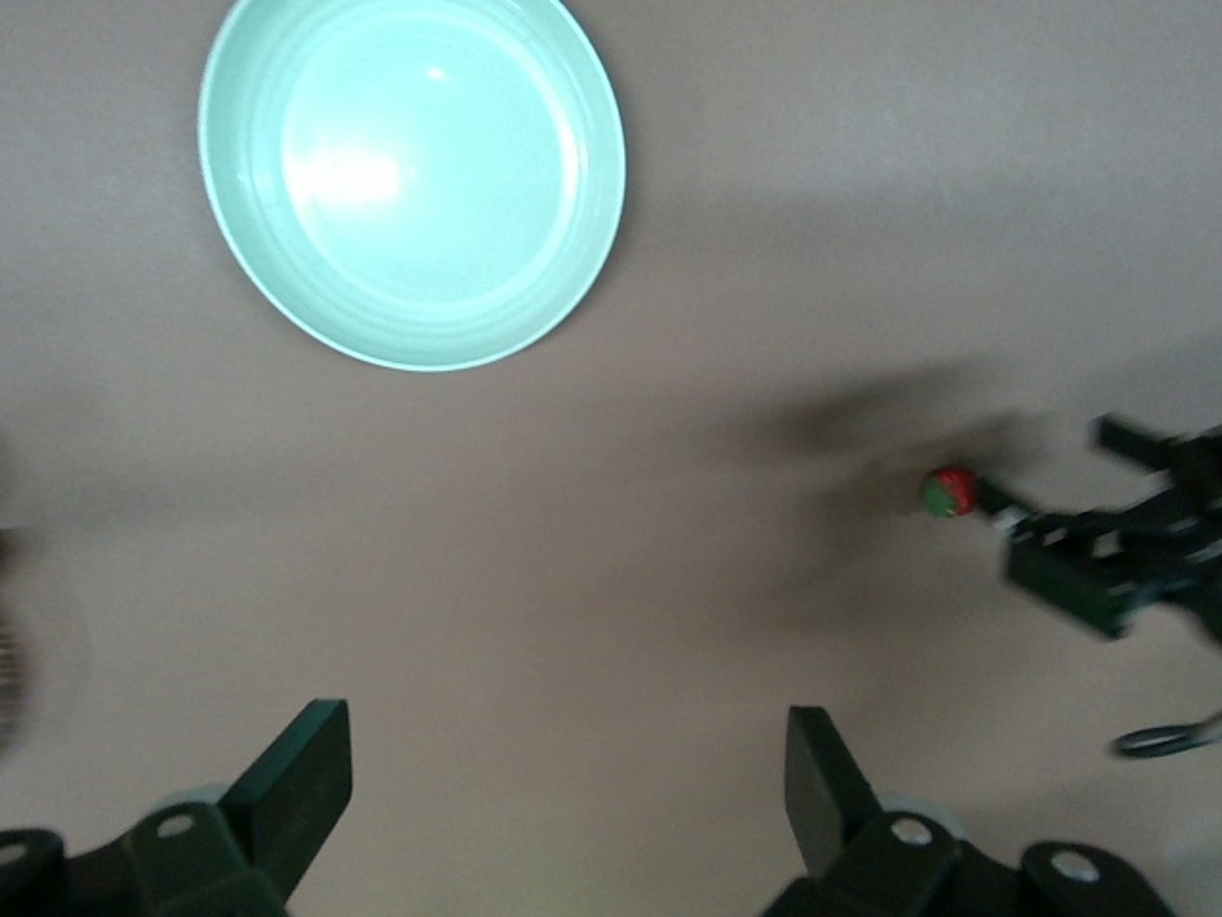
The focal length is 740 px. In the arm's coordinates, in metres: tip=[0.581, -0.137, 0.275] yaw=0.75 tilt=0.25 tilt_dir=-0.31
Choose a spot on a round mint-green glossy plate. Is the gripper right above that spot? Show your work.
Round mint-green glossy plate: pixel (413, 157)
Spot straight below the gripper: (539, 431)
Error right in the image ≈ -0.056 m
Error up in the image ≈ 0.148 m
Image right, in the arm's axes = (cos(yaw), sin(yaw)) = (cos(0.75), sin(0.75)) = (0.732, 0.682)
Image up, in the arm's axes = (-sin(yaw), cos(yaw)) = (-0.682, 0.732)
Move = error right × image right + error up × image up = -0.056 × (0.732, 0.682) + 0.148 × (-0.682, 0.732) = (-0.142, 0.070) m
New position = tip + move = (0.581, -0.137) + (-0.142, 0.070) = (0.439, -0.067) m
Distance to move = √((-0.142)² + 0.070²) = 0.158 m
Lined up (within 0.02 m)? 0.158 ≥ 0.02, so no
